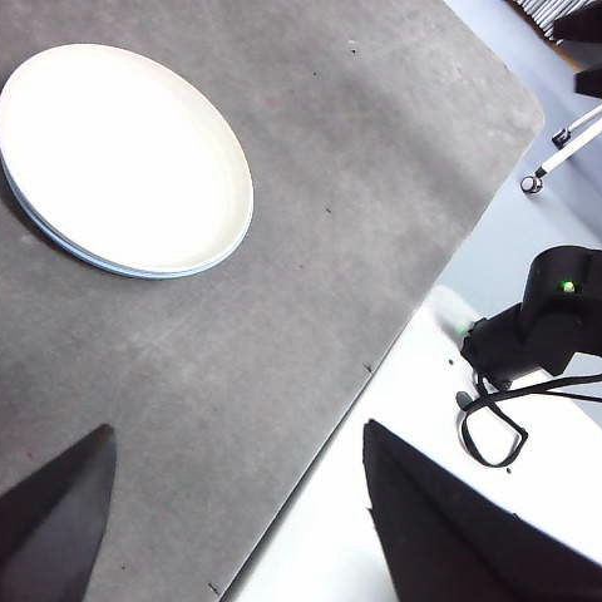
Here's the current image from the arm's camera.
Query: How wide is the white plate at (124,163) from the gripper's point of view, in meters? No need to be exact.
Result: Approximately 0.21 meters.
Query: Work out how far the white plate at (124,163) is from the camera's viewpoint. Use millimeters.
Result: Around 464 millimeters.
